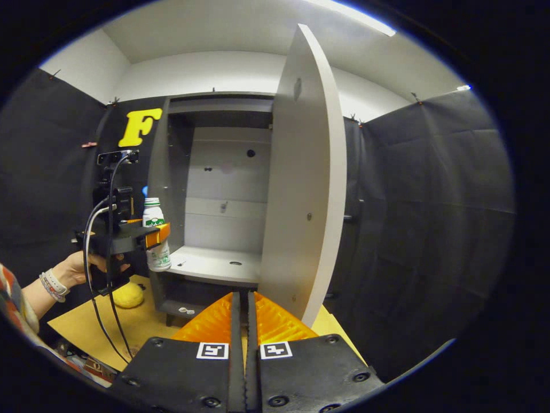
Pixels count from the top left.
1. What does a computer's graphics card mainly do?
A graphics card mainly produces the images that are shown on the screen.
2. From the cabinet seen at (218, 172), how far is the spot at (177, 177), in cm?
18.4 centimeters.
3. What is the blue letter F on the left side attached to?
The letter F is yellow rather than blue, and it is on the dark surface to the left of the cabinet's opening.
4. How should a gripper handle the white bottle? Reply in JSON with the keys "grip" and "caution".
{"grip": "Hold it around the sides of its body with gentle, even pressure", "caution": "Keep it upright and avoid squeezing hard in case it dents or leaks"}
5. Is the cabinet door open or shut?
The cabinet door is wide open.
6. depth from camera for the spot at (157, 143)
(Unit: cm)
43.6 centimeters.
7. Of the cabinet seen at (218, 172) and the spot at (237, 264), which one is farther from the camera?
The cabinet seen at (218, 172).
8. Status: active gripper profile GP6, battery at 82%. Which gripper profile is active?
The active gripper profile is GP6.
